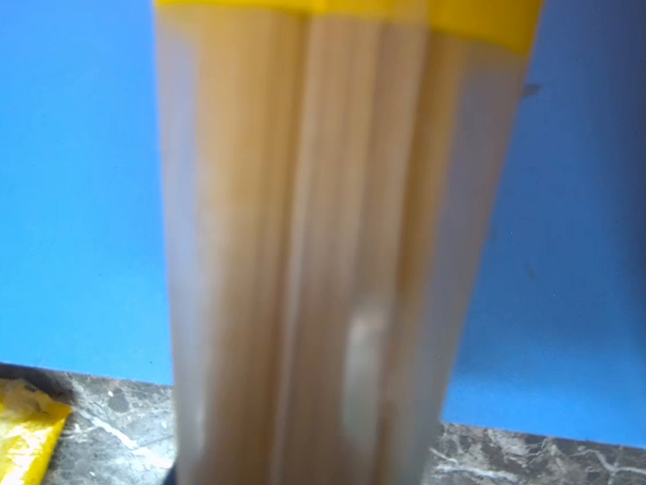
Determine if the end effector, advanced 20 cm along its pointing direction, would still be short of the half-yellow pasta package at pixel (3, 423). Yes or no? no
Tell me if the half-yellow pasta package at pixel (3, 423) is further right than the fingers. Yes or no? no
